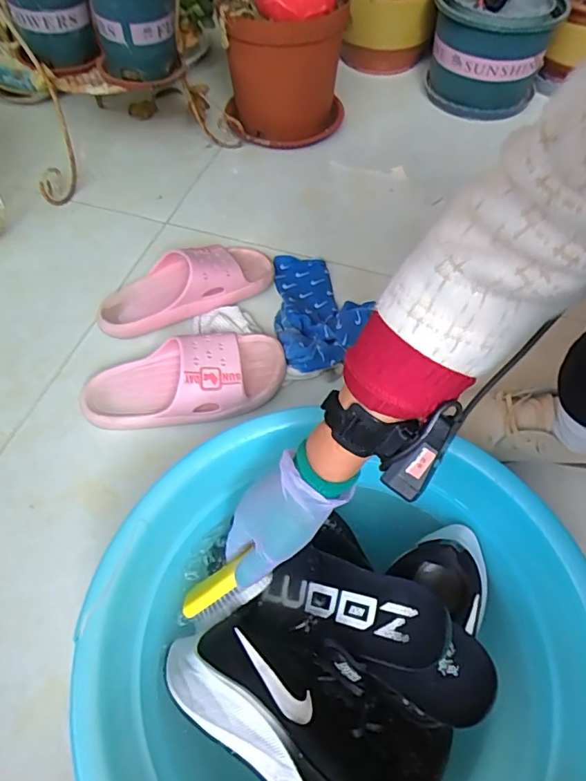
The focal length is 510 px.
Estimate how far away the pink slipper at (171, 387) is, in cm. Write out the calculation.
Edges: (82, 391), (285, 369)
Physical span across the view ≈ 25.5 cm
Apparent span = √((285 - 82)² + (391 - 369)²) = 204 px
Depth = focal length · physical span / apparent span = 510 · 25.5 / 204 = 63.8 cm
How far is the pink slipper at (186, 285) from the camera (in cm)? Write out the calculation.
Edges: (97, 320), (271, 262)
Physical span across the view ≈ 26.5 cm
Apparent span = √((271 - 97)² + (320 - 262)²) = 183 px
Depth = focal length · physical span / apparent span = 510 · 26.5 / 183 = 73.9 cm
